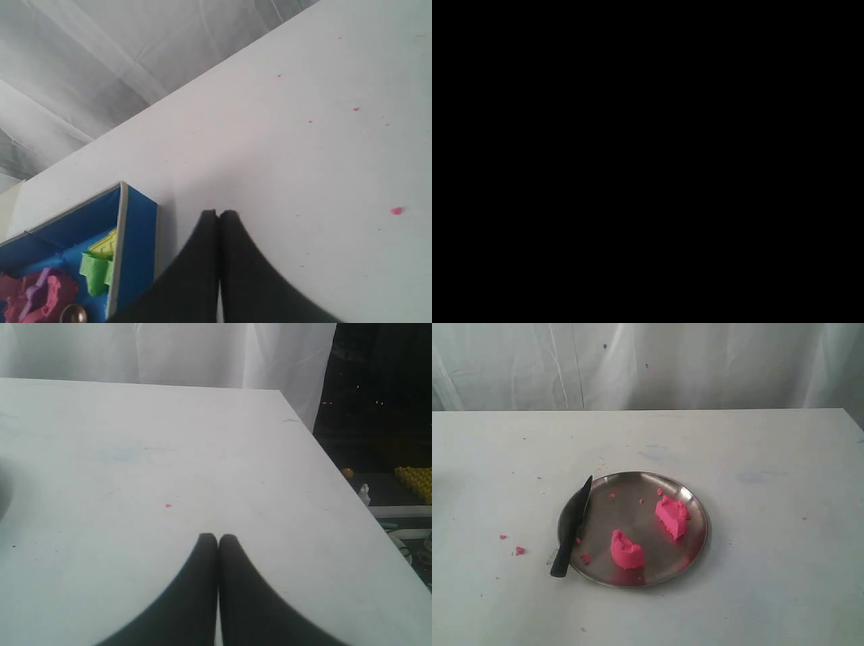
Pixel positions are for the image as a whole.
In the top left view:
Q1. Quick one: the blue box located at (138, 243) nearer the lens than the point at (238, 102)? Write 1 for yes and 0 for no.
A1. 1

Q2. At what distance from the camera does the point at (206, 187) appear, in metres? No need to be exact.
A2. 0.51m

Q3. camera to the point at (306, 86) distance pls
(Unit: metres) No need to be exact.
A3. 0.52m

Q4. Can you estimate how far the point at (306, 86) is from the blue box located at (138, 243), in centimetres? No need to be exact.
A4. 34cm

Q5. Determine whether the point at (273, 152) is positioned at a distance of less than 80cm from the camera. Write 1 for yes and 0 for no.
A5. 1

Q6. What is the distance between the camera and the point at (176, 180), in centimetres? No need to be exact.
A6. 56cm

